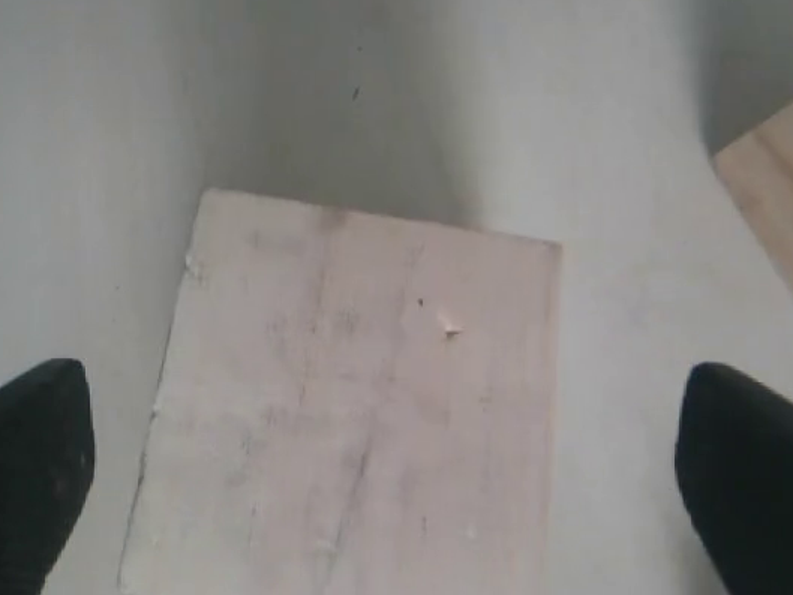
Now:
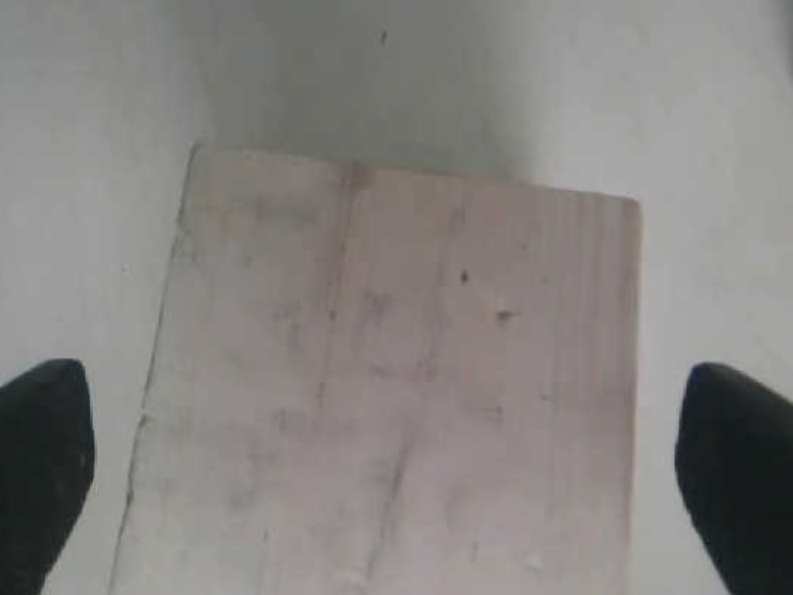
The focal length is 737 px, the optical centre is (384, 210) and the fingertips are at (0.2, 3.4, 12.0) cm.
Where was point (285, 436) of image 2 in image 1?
[272, 429]
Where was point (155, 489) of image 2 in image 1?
[162, 472]
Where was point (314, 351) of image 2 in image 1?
[297, 359]
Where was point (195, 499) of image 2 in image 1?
[196, 481]
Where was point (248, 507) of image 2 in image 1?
[240, 487]
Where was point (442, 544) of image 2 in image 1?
[398, 518]
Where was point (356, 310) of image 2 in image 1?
[332, 327]
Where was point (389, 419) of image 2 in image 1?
[357, 416]
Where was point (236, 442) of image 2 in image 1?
[231, 434]
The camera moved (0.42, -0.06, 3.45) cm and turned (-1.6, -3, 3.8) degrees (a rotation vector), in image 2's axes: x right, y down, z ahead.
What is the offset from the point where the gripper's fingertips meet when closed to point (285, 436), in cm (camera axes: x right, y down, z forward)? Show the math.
In image 1: (272, 429)
Lens distortion: small
With the camera's turn undone = (272, 429) rotated by (1.6, 3, -3.8) degrees = (326, 411)
Disparity in x = 326 - 285 = 41 px
Pixels from centre = 326 - 384 = -58 px
Depth = (focal length * move right - pixels from centre * move ahead) / disparity = (737 * 0.42 - (-58) * 3.45) / 41 = (309.54 - (-200.1)) / 41 = 509.64 / 41 = 12.4 cm
Right of the camera = (x - centre x) * depth / focal length = (285 - 384) * 12.4 / 737 = -1.7 cm
Down from the camera = (y - centre y) * depth / focal length = (436 - 210) * 12.4 / 737 = 3.8 cm
From the fingertips = (right, down, depth) - fingertips = (-1.7, 3.8, 12.4) - (0.2, 3.4, 12.0) = (-1.9, 0.4, 0.4) cm
Would the fingertips close on that exact spot? yes
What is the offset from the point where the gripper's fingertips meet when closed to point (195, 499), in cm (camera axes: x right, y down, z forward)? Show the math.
In image 1: (196, 481)
Lens distortion: small
With the camera's turn undone = (196, 481) rotated by (1.6, 3, -3.8) degrees = (255, 465)
Disparity in x = 255 - 195 = 60 px
Pixels from centre = 255 - 384 = -129 px
Depth = (focal length * move right - pixels from centre * move ahead) / disparity = (737 * 0.42 - (-129) * 3.45) / 60 = (309.54 - (-445.05)) / 60 = 754.59 / 60 = 12.6 cm
Right of the camera = (x - centre x) * depth / focal length = (195 - 384) * 12.6 / 737 = -3.2 cm
Down from the camera = (y - centre y) * depth / focal length = (499 - 210) * 12.6 / 737 = 4.9 cm
From the fingertips = (right, down, depth) - fingertips = (-3.2, 4.9, 12.6) - (0.2, 3.4, 12.0) = (-3.4, 1.5, 0.6) cm
Would the fingertips close on that exact spot? maybe
